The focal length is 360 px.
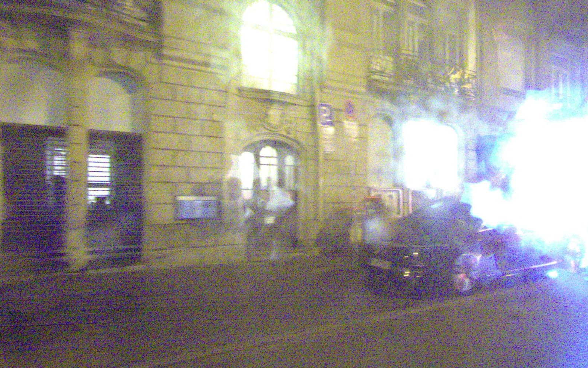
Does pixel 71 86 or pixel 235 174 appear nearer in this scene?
pixel 71 86

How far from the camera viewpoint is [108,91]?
23.0 ft

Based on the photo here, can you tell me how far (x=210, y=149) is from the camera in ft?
25.0

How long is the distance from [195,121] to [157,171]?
47.9 inches

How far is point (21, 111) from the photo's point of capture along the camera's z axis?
6366 millimetres

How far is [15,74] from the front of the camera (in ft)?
20.7

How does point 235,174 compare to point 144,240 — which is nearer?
point 144,240

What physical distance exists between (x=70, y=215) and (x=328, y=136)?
4.80 m

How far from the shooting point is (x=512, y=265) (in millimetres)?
5917

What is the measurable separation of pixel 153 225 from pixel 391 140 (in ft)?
22.2

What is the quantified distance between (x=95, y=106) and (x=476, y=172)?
10903mm

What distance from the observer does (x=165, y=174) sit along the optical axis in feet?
23.6

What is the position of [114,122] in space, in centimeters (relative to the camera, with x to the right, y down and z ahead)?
(-341, -111, 703)

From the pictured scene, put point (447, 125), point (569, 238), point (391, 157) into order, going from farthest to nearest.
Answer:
point (447, 125), point (391, 157), point (569, 238)

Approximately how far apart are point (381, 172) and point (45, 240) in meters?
7.97

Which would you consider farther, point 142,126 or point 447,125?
point 447,125

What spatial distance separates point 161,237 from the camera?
7.01m

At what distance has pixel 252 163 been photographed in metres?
8.49

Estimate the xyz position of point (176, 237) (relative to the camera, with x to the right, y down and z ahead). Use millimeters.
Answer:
(-2285, 1008, 7135)

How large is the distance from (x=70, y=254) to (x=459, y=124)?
10993 mm

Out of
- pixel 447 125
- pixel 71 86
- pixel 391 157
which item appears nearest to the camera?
pixel 71 86

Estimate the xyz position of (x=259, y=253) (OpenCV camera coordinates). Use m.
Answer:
(-0.75, 1.47, 7.97)

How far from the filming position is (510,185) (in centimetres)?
1046
